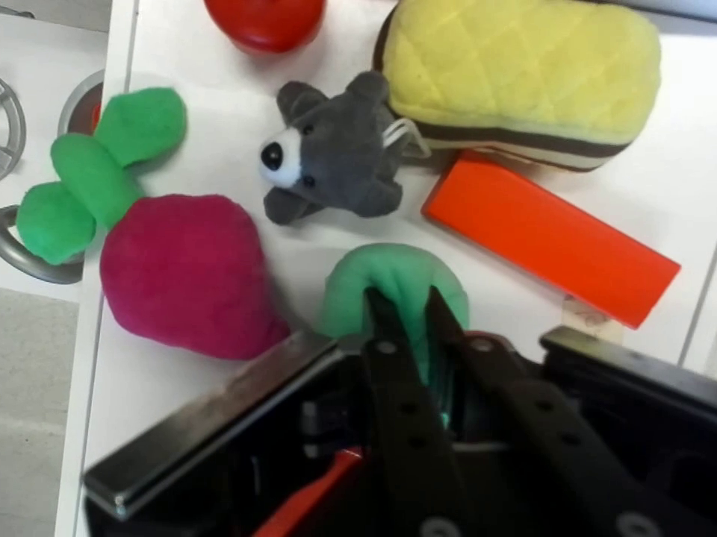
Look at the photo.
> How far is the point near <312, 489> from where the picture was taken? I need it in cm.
11.7 centimetres
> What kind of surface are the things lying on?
They are lying on a flat white surface.
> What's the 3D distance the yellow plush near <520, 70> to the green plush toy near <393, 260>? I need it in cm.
6.9 centimetres
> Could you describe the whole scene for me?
A dark mechanical gripper comes in from the bottom of the view, with its fingers over a mint-green soft object. Around it on a white surface are a grey plush animal with a white snout, a magenta plush with green parts beside it, a yellow quilted plush and an orange-red block. A shiny red object sits at the top edge, and some round metal parts are visible at the left.
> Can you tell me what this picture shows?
A black gripper reaches over a white surface scattered with soft toys and a bright orange-red block.
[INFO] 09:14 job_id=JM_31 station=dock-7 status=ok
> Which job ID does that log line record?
The log line records the job ID JM_31.
